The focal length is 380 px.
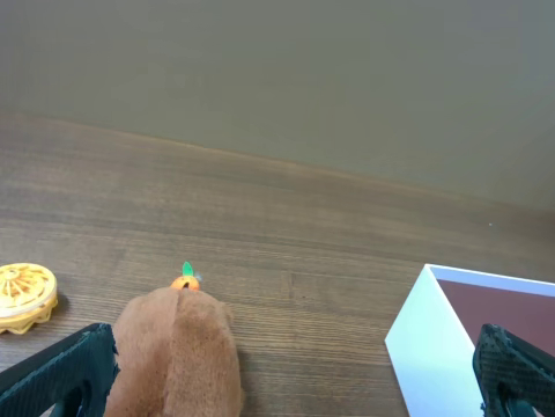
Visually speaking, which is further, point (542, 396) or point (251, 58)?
point (251, 58)

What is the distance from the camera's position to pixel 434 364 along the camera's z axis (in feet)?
0.81

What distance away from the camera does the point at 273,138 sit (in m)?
0.60

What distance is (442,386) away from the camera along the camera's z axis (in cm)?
23.6

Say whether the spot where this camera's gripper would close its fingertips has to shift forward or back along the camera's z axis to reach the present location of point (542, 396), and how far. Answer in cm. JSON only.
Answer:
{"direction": "back", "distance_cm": 2.8}

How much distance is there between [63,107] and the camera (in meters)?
0.57

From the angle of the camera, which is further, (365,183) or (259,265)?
(365,183)

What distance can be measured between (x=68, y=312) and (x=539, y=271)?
0.56 meters

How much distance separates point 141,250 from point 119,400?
0.20 meters

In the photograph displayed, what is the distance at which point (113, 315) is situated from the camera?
0.30 metres

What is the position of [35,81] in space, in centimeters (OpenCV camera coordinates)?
(-34.2, -17.9, 54.6)

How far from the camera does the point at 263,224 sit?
450mm

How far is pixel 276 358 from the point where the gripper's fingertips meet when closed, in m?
0.21

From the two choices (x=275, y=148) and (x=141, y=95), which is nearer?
(x=141, y=95)

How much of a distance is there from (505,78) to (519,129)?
9.7 centimetres

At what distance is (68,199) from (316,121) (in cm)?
35.9

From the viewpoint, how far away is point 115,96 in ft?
1.84

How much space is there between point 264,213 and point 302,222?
0.05 metres

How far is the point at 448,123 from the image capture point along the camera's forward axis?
1.956 feet

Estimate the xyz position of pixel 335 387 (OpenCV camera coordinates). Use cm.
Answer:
(4.4, 13.5, 28.0)

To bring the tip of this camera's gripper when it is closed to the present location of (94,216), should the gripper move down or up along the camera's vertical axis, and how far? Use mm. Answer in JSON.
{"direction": "up", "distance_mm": 26}

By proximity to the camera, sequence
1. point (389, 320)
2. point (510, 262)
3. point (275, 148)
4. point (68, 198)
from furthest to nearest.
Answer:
point (275, 148) > point (510, 262) > point (68, 198) > point (389, 320)

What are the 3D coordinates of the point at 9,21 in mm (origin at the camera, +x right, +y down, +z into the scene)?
(-349, -245, 507)

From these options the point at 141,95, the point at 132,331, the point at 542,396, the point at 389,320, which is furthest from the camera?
the point at 141,95

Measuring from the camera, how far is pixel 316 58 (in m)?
0.54

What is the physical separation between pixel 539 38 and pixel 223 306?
0.60m

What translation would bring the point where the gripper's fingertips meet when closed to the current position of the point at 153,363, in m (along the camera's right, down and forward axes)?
(-0.065, 0.042, 0.092)
